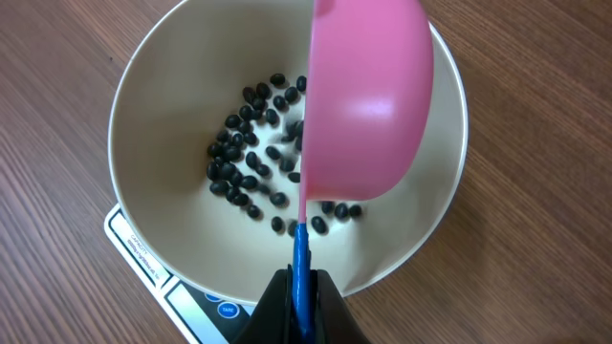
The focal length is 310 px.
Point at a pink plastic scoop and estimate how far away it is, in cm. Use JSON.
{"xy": [370, 66], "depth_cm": 8.5}
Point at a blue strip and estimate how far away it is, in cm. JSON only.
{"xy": [300, 292], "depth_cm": 7.7}
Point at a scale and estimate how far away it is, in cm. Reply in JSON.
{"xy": [208, 319], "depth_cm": 21.0}
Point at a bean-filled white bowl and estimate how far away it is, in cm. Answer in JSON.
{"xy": [224, 42], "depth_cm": 18.4}
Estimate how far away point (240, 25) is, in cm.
18.0
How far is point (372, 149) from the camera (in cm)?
9.1
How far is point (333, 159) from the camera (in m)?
0.093
